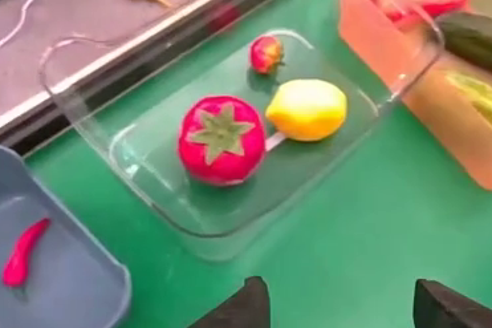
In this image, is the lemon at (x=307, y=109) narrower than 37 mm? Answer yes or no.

No.

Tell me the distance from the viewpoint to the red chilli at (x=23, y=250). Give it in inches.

~12.1 in.

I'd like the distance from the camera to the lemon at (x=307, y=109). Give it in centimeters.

~35.1 cm.

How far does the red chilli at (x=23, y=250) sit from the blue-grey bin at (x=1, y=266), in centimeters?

~2.0 cm.

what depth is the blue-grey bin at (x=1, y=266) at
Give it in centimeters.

~30.7 cm.

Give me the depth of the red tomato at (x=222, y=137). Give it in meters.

~0.305 m.

